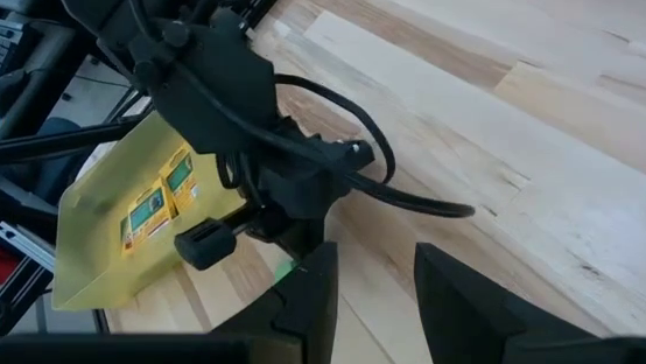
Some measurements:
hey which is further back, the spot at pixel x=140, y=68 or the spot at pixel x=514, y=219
spot at pixel x=514, y=219
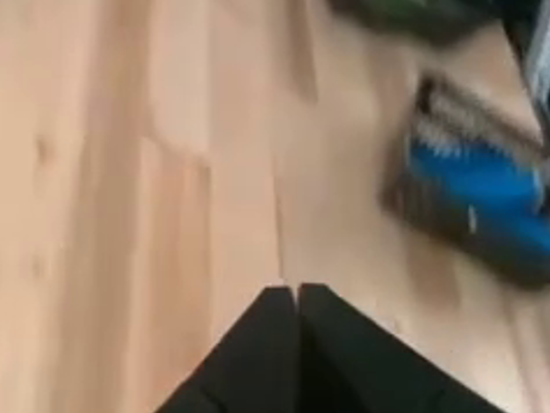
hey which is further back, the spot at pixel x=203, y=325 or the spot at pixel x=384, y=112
spot at pixel x=384, y=112
